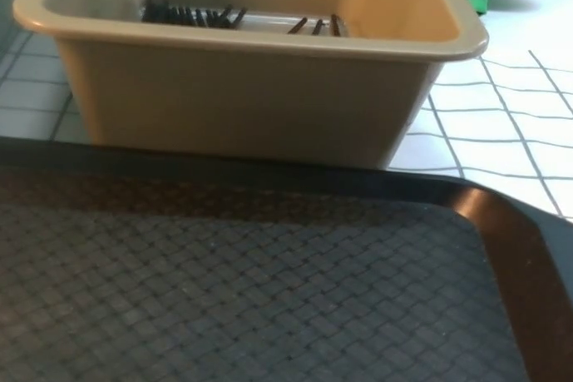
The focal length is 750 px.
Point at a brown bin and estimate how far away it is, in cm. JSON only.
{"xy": [241, 91], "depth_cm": 38.5}
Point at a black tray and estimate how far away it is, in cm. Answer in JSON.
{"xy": [100, 333], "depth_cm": 32.2}
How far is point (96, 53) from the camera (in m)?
0.370
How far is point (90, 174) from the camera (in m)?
0.418
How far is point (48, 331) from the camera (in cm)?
32.1
